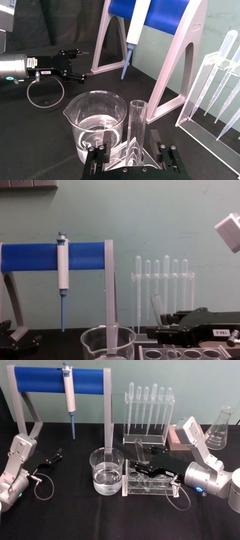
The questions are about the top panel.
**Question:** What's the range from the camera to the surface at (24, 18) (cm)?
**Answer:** ~62 cm

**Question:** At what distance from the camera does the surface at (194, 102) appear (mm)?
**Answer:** ~325 mm

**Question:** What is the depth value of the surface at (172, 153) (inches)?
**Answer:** ~5 in

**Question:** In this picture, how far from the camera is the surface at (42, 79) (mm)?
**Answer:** ~375 mm

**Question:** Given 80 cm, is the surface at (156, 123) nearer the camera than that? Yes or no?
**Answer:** yes

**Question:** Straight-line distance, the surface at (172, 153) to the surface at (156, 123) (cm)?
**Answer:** ~25 cm

